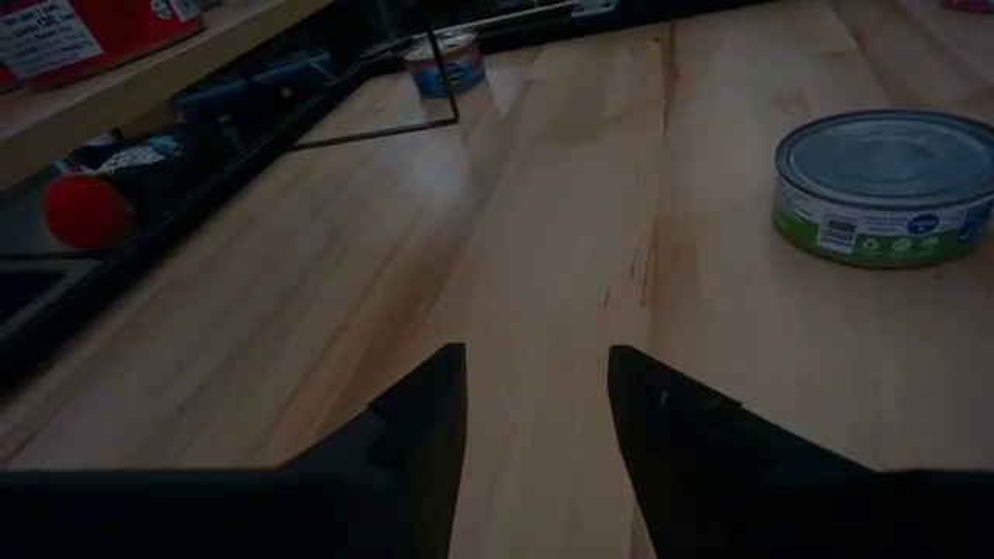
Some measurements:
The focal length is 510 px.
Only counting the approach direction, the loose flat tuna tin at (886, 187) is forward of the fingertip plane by 10.8 centimeters.
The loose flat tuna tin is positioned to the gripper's right.
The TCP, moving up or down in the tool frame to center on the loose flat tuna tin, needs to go 2.3 centimeters up.
